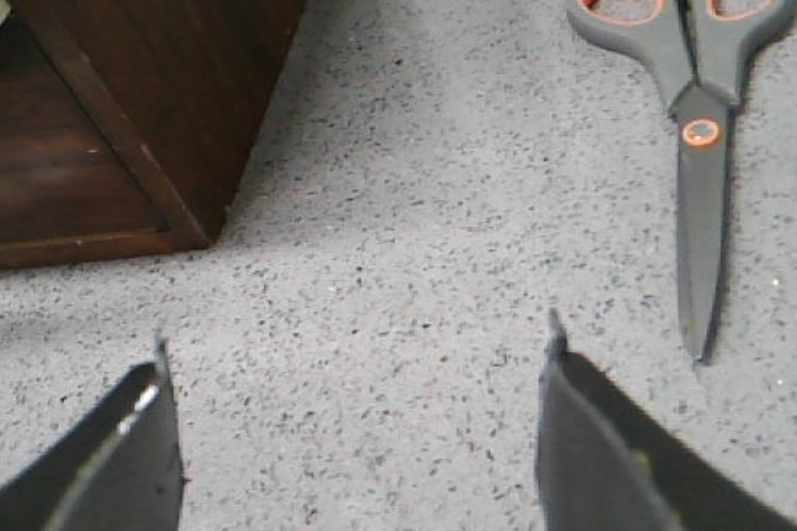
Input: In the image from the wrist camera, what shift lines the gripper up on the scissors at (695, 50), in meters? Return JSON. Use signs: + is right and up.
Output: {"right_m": 0.123, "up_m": 0.007}
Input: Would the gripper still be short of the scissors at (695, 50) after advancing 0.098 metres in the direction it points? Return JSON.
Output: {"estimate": true}
